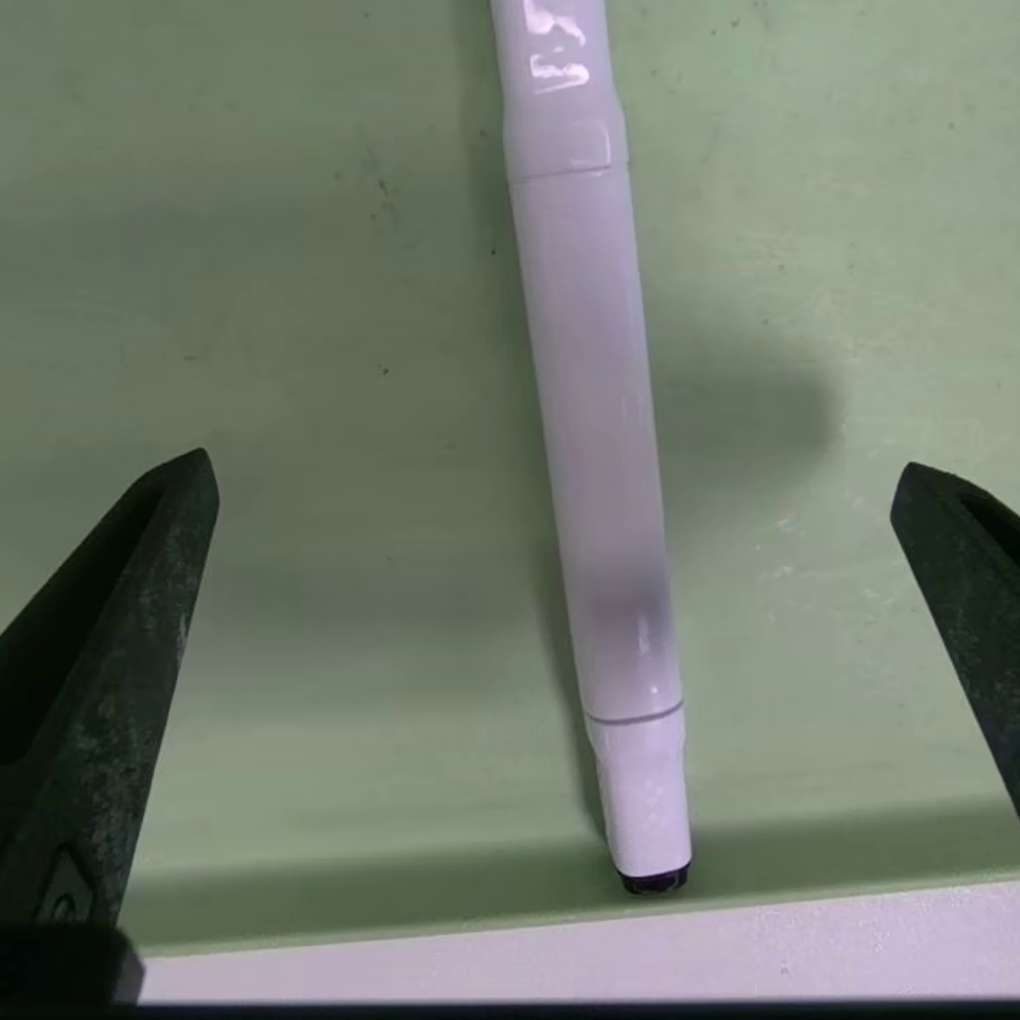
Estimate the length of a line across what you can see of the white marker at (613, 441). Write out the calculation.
Physical size ≈ 1.5 cm
Opposite edges: (547, 449), (655, 437)
Apparent size = √((655 − 547)² + (449 − 437)²) = 109 px
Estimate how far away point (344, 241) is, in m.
0.13
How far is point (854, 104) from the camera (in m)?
0.13
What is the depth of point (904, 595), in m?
0.15
